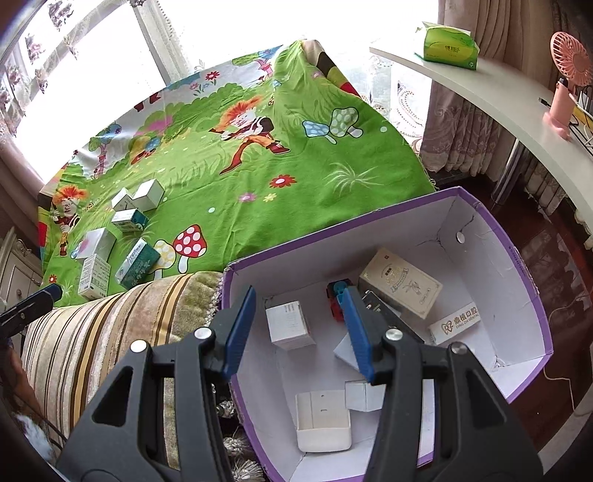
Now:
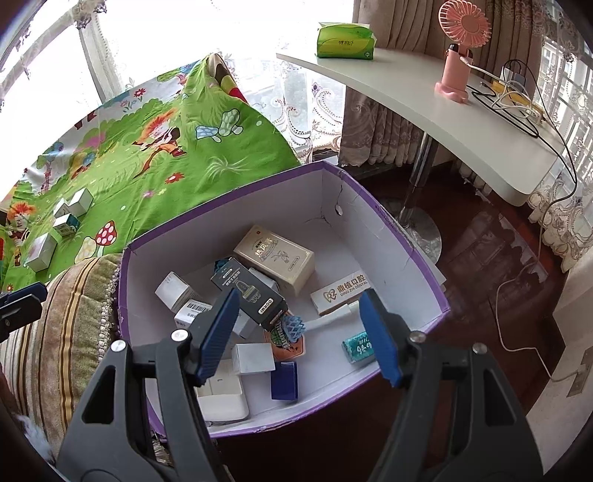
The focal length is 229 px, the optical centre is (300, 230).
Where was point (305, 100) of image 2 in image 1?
[388, 98]
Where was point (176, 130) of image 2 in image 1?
[267, 120]
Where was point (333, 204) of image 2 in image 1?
[455, 230]
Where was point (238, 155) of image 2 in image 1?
[363, 164]
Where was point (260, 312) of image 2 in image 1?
hidden
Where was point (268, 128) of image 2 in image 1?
[396, 138]
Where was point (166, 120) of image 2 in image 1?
[250, 108]
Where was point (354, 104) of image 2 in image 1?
[438, 108]
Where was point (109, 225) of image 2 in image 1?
[192, 231]
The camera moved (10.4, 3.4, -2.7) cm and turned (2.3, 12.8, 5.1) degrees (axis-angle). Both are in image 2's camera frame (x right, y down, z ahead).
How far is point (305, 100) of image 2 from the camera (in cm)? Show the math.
In image 1: (388, 98)
Lens distortion: too large to triangulate
Depth by eye ≈ 78.4 cm
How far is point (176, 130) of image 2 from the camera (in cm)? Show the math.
In image 1: (267, 120)
Lens distortion: too large to triangulate
Depth by eye ≈ 43.0 cm
